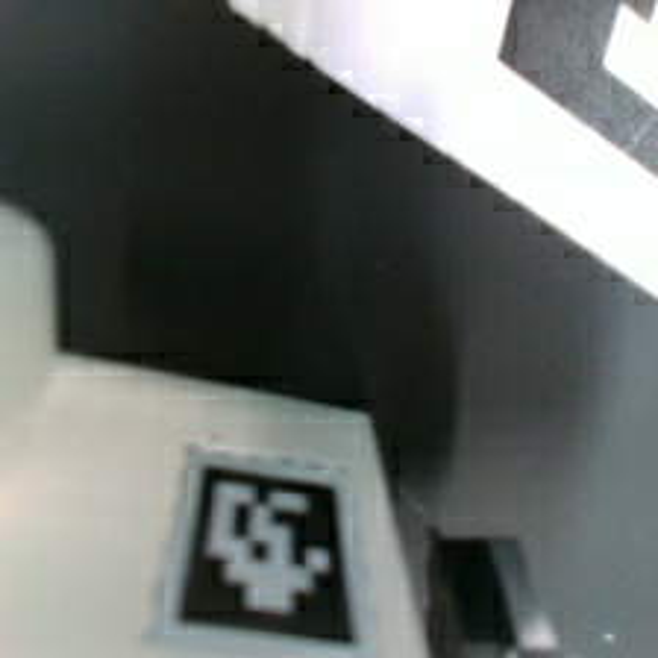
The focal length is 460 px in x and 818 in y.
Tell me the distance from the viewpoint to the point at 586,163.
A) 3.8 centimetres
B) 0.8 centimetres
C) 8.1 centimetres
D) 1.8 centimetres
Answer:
C
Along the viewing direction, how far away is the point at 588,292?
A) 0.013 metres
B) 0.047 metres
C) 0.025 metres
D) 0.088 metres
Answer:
D
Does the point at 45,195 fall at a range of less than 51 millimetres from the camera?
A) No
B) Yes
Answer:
A
